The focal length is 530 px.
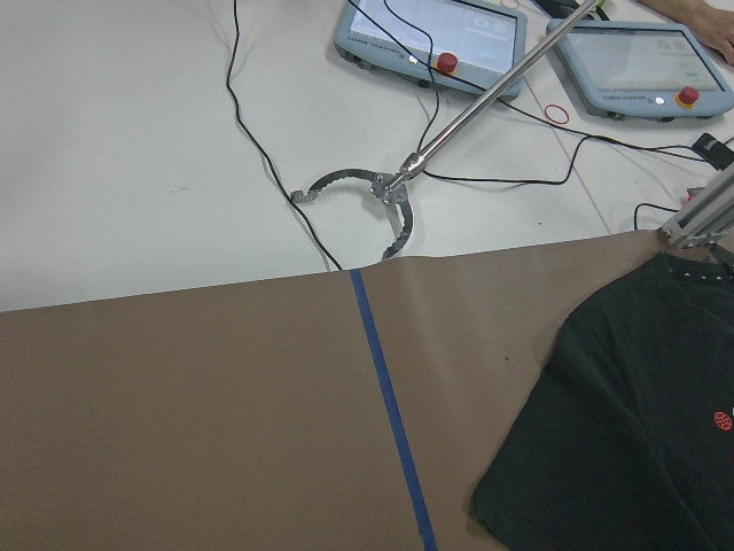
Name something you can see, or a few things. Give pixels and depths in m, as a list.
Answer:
- metal pole [458,127]: 0.734 m

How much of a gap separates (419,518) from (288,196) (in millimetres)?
412

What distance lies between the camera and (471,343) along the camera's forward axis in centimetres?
49.7

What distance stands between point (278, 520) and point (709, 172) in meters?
0.836

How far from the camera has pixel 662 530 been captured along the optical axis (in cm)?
43.6

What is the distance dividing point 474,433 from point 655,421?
0.575 feet

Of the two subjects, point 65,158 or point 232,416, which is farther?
point 65,158

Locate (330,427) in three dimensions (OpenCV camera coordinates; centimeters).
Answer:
(-3.0, 12.1, 43.4)

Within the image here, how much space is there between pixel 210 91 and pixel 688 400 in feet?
2.243

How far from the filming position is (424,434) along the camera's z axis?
17.54 inches

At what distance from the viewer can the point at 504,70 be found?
0.834 m

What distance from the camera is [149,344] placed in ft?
1.448

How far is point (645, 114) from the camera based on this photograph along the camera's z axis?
84.9cm

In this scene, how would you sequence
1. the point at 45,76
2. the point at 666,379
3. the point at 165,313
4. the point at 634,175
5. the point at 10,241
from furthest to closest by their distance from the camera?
the point at 634,175 → the point at 45,76 → the point at 10,241 → the point at 666,379 → the point at 165,313

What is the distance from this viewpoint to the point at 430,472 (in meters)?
0.431

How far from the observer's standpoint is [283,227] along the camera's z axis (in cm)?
64.7

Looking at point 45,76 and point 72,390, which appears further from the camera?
point 45,76

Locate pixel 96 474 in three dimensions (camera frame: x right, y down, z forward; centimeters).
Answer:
(-19.7, 14.3, 38.7)
